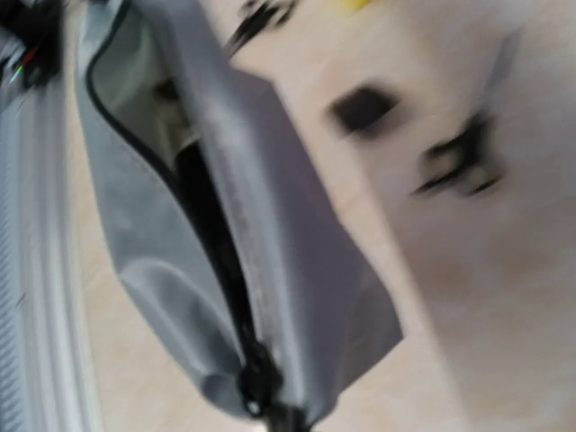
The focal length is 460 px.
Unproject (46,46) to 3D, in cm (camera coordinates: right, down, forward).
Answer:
(-33.3, -23.8, 57.9)

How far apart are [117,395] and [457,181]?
0.32 meters

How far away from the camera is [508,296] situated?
0.28m

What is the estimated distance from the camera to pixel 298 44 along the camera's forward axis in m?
0.42

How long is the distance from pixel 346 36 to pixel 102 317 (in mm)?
338

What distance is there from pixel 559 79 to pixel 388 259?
19.5cm

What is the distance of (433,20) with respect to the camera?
0.38m

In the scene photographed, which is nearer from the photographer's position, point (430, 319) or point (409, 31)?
point (430, 319)

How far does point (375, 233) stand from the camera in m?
0.33

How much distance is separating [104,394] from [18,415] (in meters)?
0.11

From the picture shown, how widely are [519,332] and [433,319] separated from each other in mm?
56

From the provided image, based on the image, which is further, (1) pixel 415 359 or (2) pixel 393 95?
(2) pixel 393 95

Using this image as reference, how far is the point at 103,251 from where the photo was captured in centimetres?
41.7

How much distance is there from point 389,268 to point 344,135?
0.12 meters

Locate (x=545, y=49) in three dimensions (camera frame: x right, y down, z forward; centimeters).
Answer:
(21.1, -13.4, 32.7)

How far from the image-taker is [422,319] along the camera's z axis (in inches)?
11.55

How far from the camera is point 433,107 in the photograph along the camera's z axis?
1.135 ft

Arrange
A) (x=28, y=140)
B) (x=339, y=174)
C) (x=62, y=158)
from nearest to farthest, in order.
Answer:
(x=339, y=174) < (x=62, y=158) < (x=28, y=140)

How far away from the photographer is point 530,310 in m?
0.27

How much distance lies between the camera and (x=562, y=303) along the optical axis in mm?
263

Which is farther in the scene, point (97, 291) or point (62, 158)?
point (62, 158)

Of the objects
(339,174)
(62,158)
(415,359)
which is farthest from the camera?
(62,158)

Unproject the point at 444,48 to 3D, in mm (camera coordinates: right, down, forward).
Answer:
(135, -142, 362)
